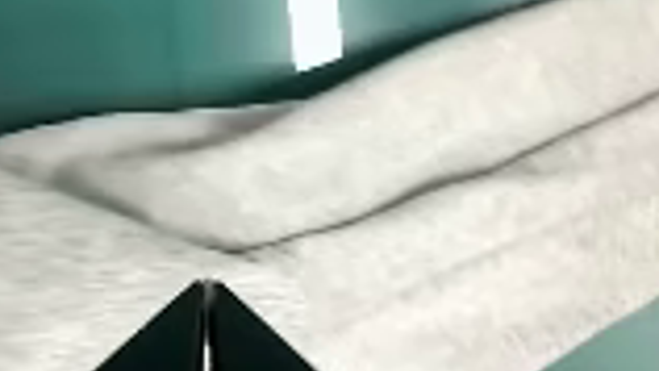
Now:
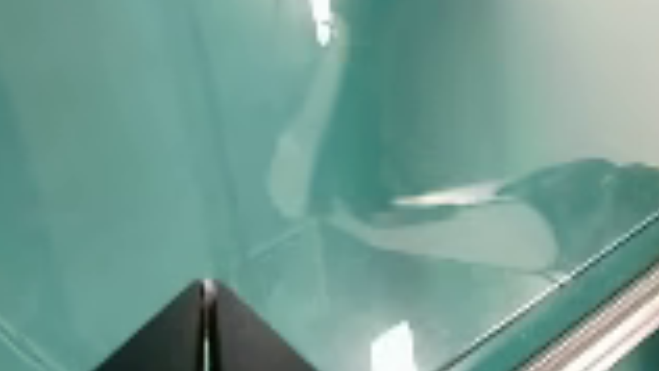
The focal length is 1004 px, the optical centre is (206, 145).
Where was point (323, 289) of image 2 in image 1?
out of view
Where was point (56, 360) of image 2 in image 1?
out of view
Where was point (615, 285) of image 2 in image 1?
out of view
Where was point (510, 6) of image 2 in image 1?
out of view
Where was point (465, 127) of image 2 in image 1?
out of view
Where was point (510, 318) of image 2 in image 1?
out of view
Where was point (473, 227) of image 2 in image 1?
out of view
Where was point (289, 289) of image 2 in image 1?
out of view
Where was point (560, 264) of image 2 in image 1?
out of view
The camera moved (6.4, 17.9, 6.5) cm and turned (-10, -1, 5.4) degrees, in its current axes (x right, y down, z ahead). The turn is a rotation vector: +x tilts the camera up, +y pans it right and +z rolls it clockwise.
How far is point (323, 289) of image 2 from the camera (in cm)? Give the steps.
In image 1: out of view, so can't triangulate
Depth by eye ~ 40.9 cm
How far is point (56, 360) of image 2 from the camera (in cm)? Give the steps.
In image 1: out of view, so can't triangulate
Depth by eye ~ 34.3 cm
